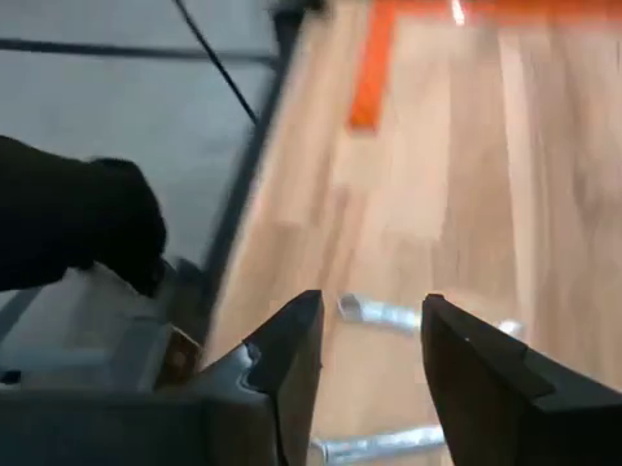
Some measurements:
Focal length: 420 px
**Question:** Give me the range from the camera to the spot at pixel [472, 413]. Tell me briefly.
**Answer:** Maybe 2.9 inches.

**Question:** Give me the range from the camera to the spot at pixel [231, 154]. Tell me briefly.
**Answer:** Maybe 52.5 inches.

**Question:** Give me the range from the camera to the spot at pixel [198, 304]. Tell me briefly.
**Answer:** Maybe 10.6 inches.

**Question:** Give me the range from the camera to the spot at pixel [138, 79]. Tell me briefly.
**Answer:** Maybe 62.8 inches.

